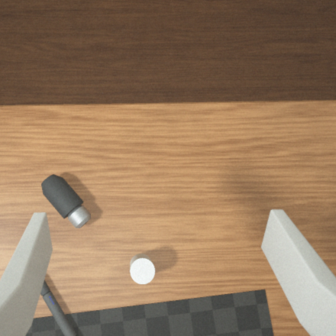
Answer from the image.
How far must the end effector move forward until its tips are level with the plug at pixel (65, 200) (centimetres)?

approximately 10.7 cm

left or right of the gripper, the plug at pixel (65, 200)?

left

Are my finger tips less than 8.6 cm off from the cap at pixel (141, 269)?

no

